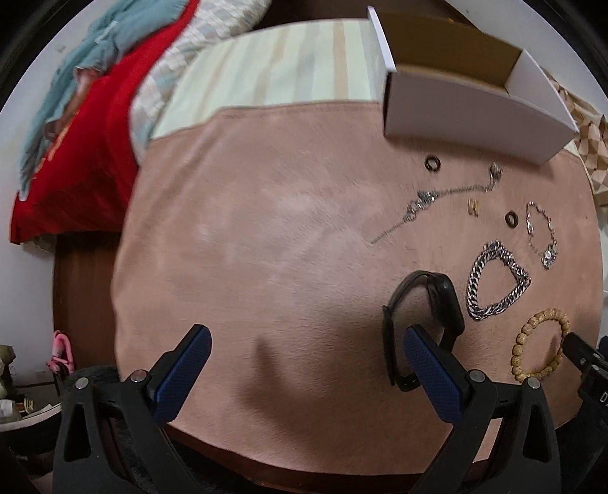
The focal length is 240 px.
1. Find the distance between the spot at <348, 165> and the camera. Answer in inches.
Approx. 6.8 inches.
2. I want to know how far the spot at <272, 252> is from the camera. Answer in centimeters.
Approx. 17.0 centimeters.
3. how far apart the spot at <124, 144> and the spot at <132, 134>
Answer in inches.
Approx. 0.8 inches.
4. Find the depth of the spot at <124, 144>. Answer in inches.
Approx. 9.1 inches.
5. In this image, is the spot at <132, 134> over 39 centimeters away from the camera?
Nope.
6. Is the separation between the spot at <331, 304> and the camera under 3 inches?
Nope.
